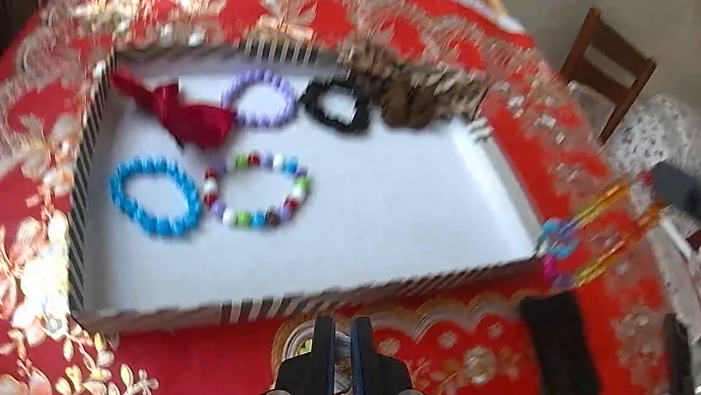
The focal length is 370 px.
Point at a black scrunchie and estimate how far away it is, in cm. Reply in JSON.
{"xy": [315, 90], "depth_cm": 30.5}
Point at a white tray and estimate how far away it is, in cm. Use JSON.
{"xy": [403, 211], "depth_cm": 28.2}
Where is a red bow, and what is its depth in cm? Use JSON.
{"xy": [204, 126], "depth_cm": 23.5}
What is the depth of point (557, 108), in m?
0.505
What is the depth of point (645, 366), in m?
0.294
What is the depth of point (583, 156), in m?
0.460
